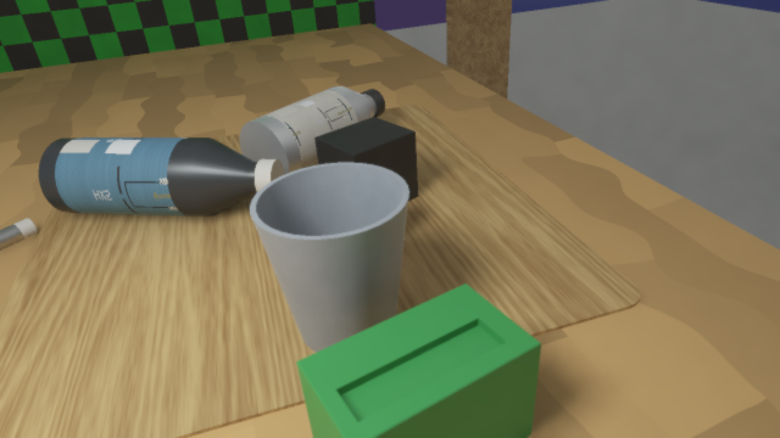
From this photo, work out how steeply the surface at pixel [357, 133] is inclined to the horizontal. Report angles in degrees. 0 degrees.
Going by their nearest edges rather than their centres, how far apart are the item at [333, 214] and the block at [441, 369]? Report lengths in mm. 30 millimetres.
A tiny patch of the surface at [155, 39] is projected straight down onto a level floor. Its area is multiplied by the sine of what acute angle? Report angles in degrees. 0 degrees.
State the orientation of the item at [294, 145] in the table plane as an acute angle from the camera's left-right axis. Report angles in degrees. 53 degrees.
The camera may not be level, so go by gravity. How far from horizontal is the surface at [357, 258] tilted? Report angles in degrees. 82 degrees.
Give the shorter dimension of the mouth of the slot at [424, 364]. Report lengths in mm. 18 millimetres.
